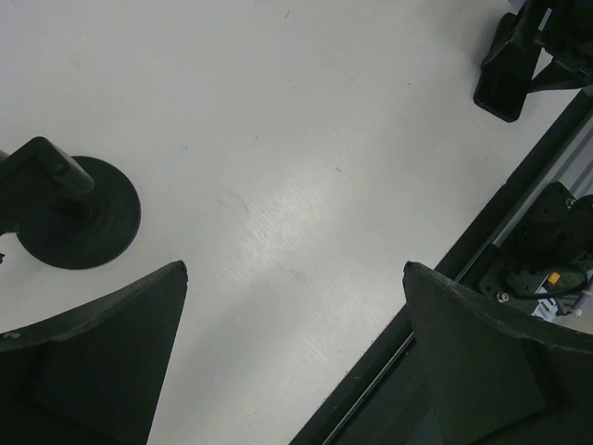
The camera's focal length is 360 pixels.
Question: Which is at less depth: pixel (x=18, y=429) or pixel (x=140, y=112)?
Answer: pixel (x=18, y=429)

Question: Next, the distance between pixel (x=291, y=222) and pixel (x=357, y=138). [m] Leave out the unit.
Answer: 0.132

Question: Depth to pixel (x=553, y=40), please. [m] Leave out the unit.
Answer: 0.400

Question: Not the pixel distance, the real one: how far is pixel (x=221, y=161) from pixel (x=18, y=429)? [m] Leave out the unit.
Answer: 0.351

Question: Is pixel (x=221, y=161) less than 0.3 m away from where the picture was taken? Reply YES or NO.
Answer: NO

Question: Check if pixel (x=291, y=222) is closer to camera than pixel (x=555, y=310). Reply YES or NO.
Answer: YES

